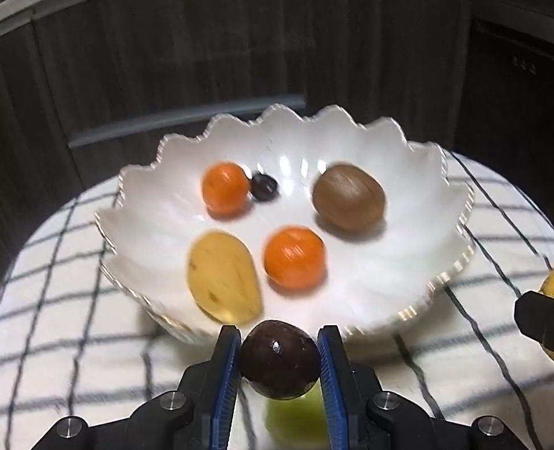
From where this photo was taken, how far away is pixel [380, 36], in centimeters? 69.5 cm
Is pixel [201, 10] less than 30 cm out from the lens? No
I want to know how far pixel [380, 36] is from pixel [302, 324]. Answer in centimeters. 71.9 cm
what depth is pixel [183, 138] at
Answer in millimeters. 340 mm
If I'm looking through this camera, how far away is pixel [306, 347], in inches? 4.1 in
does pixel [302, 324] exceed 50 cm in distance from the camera No
